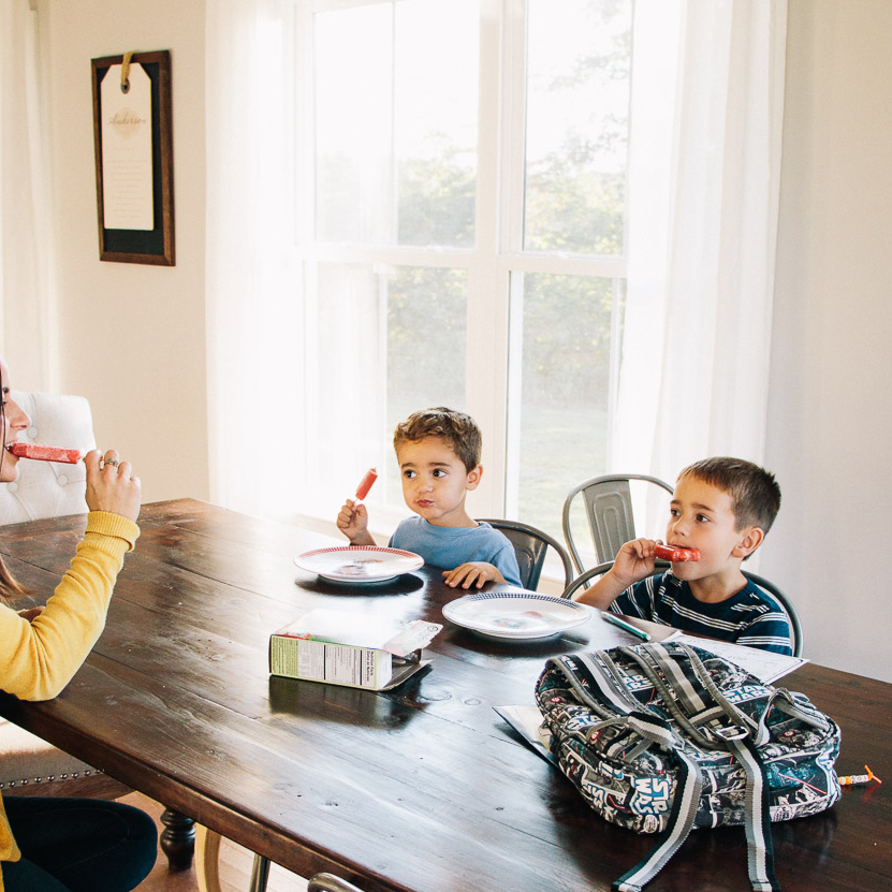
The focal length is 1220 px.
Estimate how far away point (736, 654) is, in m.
1.807
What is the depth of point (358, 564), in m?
2.314
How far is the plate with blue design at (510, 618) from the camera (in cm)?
201.8
